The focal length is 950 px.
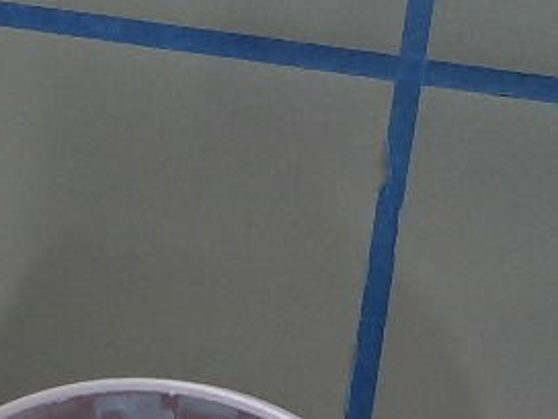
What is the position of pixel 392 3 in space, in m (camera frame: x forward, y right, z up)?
(0.365, 0.044, 0.080)

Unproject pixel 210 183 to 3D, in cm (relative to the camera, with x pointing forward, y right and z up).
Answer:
(37.3, -2.7, 1.0)

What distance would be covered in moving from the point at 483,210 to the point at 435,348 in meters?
0.055

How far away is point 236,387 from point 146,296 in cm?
4.9

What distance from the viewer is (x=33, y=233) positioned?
1.246 ft

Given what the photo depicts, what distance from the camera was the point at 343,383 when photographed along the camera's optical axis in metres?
0.369

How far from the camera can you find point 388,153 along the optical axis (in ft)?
1.200

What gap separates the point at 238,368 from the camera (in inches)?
14.66

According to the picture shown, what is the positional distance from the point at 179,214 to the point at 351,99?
3.19 inches

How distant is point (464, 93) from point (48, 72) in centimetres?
16.5

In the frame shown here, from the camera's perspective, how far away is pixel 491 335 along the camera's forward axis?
1.192 feet

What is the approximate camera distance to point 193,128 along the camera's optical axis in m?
0.373

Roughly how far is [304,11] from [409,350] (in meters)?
0.136

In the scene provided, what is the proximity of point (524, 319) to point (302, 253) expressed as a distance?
0.087m

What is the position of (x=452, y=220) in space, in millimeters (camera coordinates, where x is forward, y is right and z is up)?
(364, 66, -4)

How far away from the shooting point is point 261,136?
0.370 m

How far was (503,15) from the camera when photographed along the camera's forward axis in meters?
0.360

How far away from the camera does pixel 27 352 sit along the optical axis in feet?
1.249
